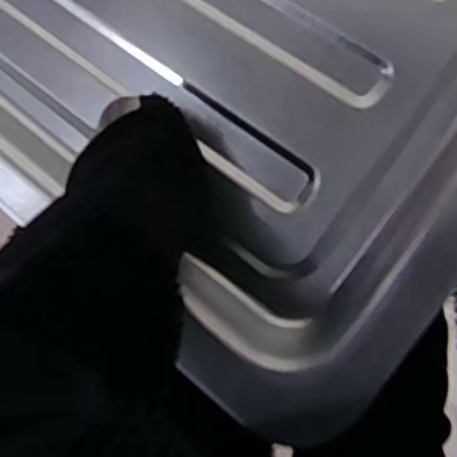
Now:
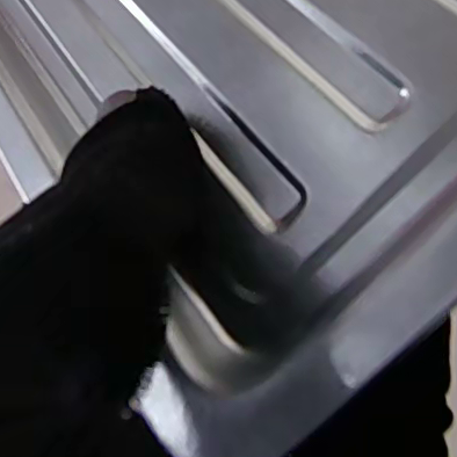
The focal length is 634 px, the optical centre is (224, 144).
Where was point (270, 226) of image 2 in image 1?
moved
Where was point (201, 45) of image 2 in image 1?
moved
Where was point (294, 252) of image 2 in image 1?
moved
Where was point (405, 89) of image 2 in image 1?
moved
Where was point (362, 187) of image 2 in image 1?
moved
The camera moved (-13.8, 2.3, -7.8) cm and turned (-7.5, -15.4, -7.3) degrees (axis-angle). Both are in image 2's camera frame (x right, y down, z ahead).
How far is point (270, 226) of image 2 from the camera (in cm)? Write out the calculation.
Same point in image 1: it moved, so can't triangulate
Depth by eye ≈ 11.8 cm
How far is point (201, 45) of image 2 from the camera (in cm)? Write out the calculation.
Same point in image 1: it moved, so can't triangulate
Depth by eye ≈ 13.9 cm
